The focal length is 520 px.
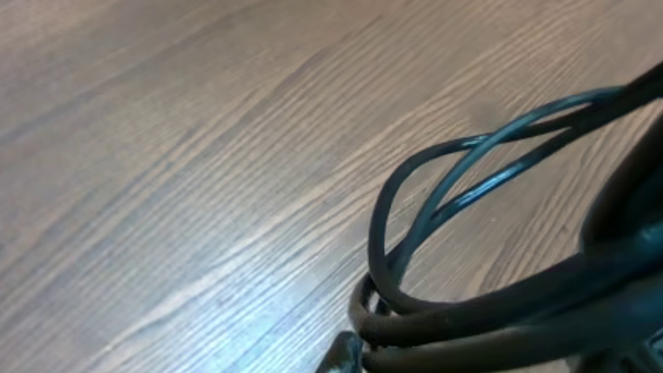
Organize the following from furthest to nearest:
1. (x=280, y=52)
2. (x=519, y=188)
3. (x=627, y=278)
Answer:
(x=280, y=52)
(x=519, y=188)
(x=627, y=278)

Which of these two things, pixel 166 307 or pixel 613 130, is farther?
pixel 613 130

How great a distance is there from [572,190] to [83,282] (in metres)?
0.46

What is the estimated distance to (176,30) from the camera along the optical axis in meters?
0.56

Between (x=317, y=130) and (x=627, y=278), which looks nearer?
(x=627, y=278)

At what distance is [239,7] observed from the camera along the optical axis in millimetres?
587

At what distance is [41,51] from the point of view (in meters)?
0.52

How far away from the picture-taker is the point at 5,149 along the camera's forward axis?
0.47 metres

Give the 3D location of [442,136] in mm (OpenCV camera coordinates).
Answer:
(117, -53, 532)

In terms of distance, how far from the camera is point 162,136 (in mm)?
490

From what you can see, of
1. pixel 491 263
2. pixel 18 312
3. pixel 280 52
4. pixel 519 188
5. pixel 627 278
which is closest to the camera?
pixel 627 278

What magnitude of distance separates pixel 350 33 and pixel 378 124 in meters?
0.13

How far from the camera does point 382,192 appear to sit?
476 millimetres

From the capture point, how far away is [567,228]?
0.50 m

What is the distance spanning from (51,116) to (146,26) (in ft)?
0.45

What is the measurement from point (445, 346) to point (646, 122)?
62.9cm

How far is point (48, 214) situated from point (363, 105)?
0.30 meters

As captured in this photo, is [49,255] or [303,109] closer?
[49,255]

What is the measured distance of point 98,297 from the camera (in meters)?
0.41

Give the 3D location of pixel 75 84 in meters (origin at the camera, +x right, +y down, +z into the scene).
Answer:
(-0.241, -0.097, 0.507)

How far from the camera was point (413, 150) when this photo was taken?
51.7 cm

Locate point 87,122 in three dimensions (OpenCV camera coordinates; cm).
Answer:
(-22.0, -5.9, 48.8)

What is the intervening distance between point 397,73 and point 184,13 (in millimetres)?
241
